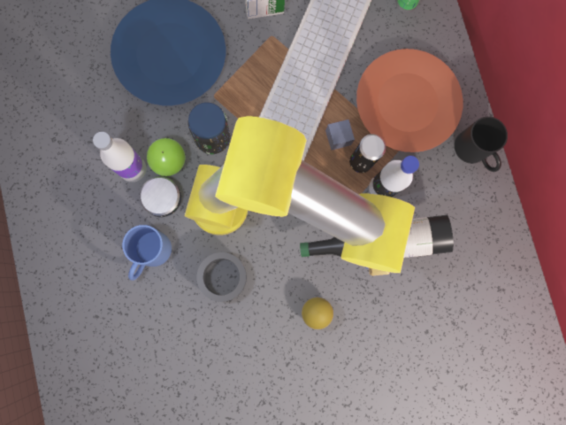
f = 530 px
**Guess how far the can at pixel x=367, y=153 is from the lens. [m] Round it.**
1.06

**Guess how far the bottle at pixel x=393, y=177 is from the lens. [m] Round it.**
1.02

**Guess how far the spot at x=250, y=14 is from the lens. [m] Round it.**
1.21

